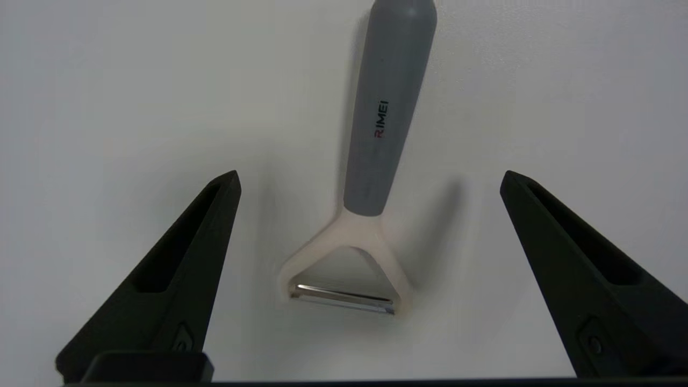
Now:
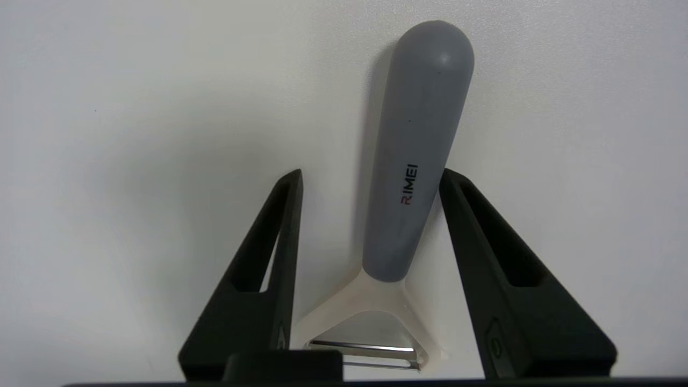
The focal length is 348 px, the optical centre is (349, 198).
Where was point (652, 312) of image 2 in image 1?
hidden
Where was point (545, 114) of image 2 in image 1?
[504, 75]
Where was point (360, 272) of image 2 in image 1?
[342, 210]
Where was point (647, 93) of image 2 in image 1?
[591, 61]
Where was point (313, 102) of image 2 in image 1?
[308, 55]
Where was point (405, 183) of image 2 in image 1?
[378, 118]
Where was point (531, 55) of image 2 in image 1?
[490, 22]
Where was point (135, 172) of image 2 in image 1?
[157, 111]
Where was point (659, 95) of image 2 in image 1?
[602, 63]
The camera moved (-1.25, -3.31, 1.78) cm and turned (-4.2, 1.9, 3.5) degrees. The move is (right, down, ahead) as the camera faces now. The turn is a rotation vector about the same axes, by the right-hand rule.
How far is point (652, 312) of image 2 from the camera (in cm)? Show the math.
Same point in image 1: hidden, so can't triangulate
Depth ≈ 15.2 cm
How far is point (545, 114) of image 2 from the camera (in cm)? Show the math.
Same point in image 1: (504, 75)
Lens distortion: small
With the camera's turn undone = (504, 75) rotated by (4.2, -1.9, -3.5) degrees = (486, 38)
Shift in y = 38 − 114 = -76 px
Pixels from centre = 38 − 198 = -160 px
Depth = (focal length × move down − pixels from centre × move ahead) ÷ shift = (348 × (-3.31) − (-160) × 1.78) ÷ (-76) = (-1151.88 − (-284.8)) ÷ (-76) = -867.08 ÷ (-76) = 11.4 cm
